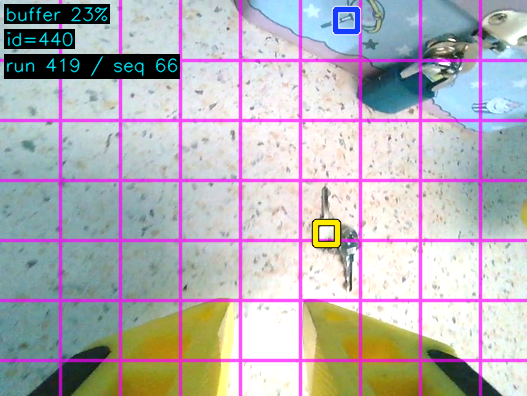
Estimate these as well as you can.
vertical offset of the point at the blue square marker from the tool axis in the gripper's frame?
up by 7.8 centimeters

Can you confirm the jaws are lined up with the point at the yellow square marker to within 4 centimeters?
yes

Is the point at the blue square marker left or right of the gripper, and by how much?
right by 3.1 centimeters

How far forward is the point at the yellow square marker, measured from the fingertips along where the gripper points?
6.0 centimeters

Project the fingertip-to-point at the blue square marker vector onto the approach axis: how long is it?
8.3 centimeters

